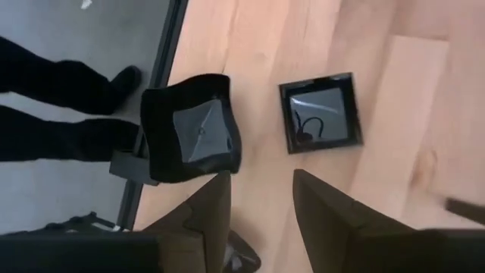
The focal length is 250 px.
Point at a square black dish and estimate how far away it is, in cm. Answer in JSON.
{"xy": [320, 114], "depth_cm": 20.9}
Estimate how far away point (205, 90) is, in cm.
21.7
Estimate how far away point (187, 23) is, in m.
0.248
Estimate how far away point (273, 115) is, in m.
0.227
